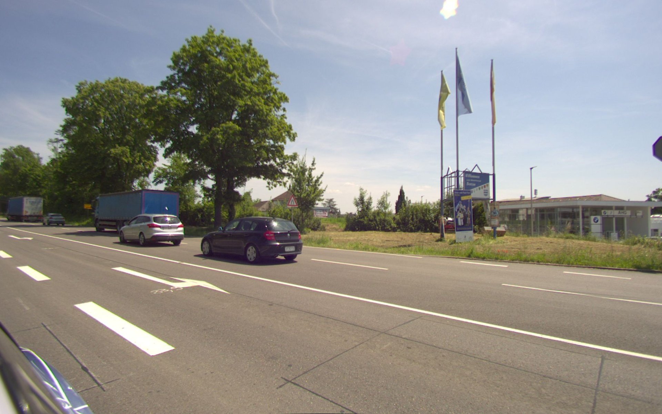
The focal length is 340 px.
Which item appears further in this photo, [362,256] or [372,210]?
[372,210]

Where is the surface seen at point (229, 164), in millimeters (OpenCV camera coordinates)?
(-7213, -2980, 25648)

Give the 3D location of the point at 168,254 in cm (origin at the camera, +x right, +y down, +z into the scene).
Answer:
(-576, 172, 1260)

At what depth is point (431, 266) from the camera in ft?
34.6

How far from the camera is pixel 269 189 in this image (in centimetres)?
3383

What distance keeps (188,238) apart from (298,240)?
8220 millimetres

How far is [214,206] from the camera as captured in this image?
37.3 metres

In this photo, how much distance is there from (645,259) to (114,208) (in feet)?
103

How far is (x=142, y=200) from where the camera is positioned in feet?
75.9

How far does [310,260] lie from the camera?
1133 cm

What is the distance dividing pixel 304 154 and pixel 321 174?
2333 millimetres

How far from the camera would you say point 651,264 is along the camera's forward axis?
11216 mm

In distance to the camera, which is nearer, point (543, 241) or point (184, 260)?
point (184, 260)

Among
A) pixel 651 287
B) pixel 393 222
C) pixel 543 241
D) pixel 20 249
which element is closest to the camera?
pixel 651 287

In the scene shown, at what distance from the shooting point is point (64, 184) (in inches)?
2457

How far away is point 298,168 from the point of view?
2751 centimetres

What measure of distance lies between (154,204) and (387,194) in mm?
23096

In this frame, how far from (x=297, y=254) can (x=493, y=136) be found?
17628 millimetres

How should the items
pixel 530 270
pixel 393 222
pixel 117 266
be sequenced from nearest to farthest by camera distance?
1. pixel 117 266
2. pixel 530 270
3. pixel 393 222

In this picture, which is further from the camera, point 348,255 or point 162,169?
point 162,169

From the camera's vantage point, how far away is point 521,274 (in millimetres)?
9251

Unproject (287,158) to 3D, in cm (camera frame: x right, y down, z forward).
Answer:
(-335, -403, 3007)

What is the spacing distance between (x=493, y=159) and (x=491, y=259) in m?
11.6
